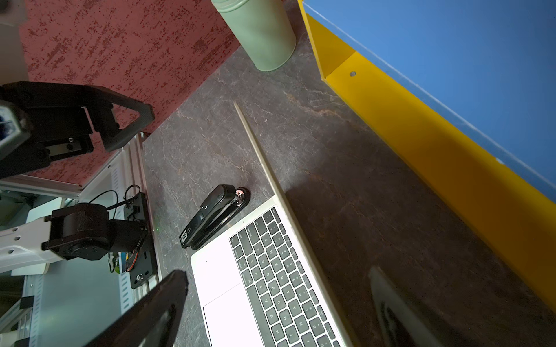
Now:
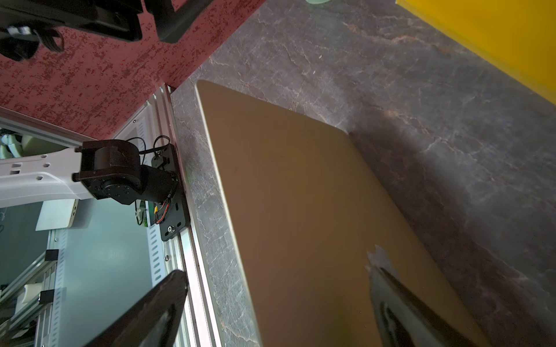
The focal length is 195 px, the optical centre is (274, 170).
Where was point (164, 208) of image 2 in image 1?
[134, 256]
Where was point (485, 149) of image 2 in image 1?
[378, 214]
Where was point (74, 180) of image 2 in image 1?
[43, 248]
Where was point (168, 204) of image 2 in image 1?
[137, 253]
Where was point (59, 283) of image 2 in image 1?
[34, 331]
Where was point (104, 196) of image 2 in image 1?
[73, 256]
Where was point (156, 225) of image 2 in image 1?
[127, 273]
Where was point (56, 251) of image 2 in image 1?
[32, 297]
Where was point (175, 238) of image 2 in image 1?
[143, 285]
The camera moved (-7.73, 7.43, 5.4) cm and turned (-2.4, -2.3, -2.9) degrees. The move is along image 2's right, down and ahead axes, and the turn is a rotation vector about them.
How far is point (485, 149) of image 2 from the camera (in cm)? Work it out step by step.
Match in image 1: (378, 214)
Lens distortion: small
With the camera's turn undone = (378, 214) rotated by (2.4, 2.3, 2.9) degrees = (385, 212)
Shift in x = 385 - 485 = -100 px
Pixels from centre = 385 - 274 = 111 px
Depth = (focal length × move right - pixels from centre × move ahead) / shift = (195 × (-7.73) - 111 × 5.4) / (-100) = (-1507.35 - 599.4) / (-100) = -2106.75 / (-100) = 21.1 cm
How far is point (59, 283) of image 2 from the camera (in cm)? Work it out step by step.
Match in image 1: (34, 331)
Lens distortion: small, but non-square pixels can throw off triangulation
Estimated depth ≈ 53.1 cm
